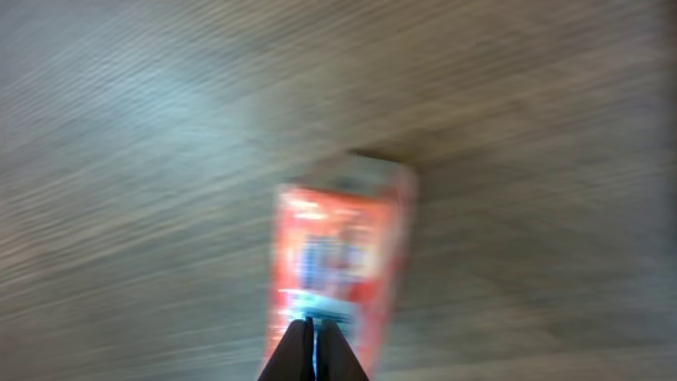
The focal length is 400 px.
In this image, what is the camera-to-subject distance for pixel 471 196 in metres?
0.137

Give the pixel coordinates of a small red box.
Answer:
(334, 256)

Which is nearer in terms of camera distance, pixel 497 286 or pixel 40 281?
pixel 497 286

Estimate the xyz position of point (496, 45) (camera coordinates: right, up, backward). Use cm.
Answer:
(4.8, 4.4, -12.4)

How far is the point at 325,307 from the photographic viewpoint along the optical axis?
0.106m

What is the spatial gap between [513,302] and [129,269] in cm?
16.2

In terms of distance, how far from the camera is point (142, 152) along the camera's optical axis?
161mm

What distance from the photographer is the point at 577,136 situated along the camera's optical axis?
12.6 centimetres

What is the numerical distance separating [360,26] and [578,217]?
0.305ft

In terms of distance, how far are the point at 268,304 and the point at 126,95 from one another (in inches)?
4.08

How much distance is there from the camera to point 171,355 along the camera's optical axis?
18.7cm

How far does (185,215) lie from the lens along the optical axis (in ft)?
0.540

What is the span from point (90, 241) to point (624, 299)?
0.214 m

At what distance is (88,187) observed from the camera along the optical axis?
17.2 cm

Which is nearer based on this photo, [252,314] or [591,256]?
[591,256]

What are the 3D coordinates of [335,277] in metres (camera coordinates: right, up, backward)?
(-0.001, -0.023, -0.108)

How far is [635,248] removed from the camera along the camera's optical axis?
131 millimetres

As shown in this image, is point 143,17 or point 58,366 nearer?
point 143,17
